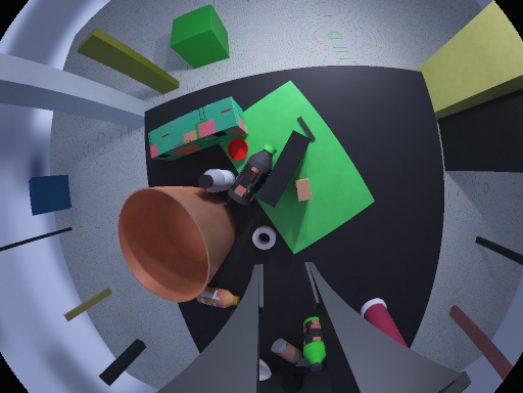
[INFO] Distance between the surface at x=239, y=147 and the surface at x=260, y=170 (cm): 10.7
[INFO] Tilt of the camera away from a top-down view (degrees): 12
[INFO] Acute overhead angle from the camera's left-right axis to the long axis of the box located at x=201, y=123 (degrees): 14
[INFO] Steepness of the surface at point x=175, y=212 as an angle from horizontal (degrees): 1
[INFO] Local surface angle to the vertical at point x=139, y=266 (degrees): 2
